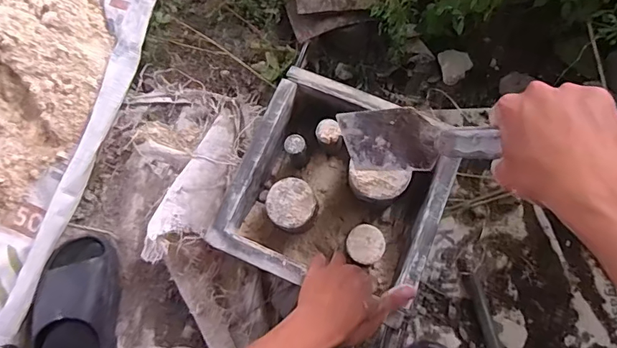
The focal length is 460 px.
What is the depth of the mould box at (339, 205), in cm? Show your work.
Edges: (242, 156), (433, 239)
Actual size ≈ 26.8 cm
Apparent size = √((433 − 242)² + (239 − 156)²) = 208 px
Depth = focal length × actual size / apparent size = 460 × 26.8 / 208 = 59.3 cm
